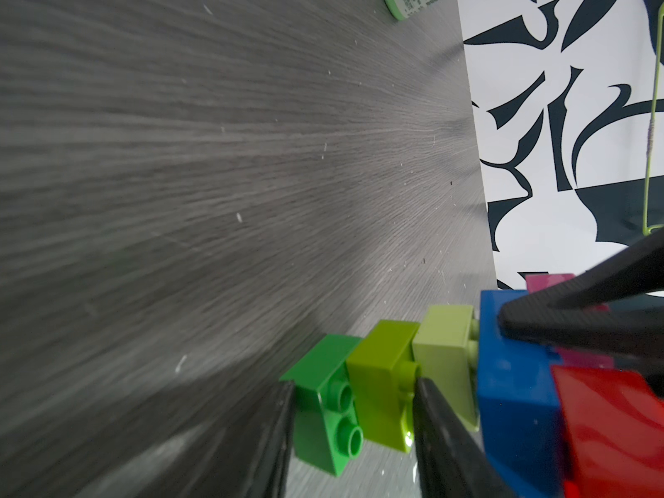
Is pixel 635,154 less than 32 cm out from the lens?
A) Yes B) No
B
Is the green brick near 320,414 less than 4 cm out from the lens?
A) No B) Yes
A
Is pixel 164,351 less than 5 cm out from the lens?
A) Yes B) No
B
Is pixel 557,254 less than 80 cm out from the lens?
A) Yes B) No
A
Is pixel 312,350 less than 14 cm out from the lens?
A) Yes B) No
A
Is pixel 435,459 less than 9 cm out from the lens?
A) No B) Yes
B
